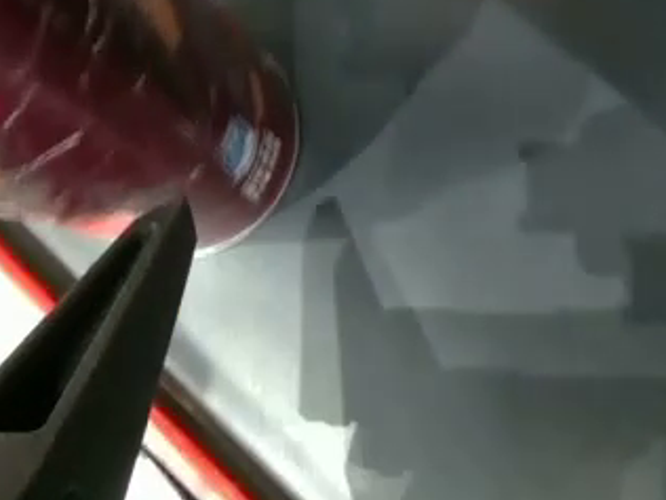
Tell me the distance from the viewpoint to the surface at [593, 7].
It's roughly 20.9 cm from the lens.
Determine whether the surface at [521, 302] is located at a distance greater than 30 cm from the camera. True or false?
false
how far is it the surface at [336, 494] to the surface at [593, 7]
About 16.7 cm.
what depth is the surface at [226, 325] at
20.7 cm.
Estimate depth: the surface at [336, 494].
Close to 19.5 cm.
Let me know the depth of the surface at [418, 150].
It's roughly 20.8 cm from the lens.
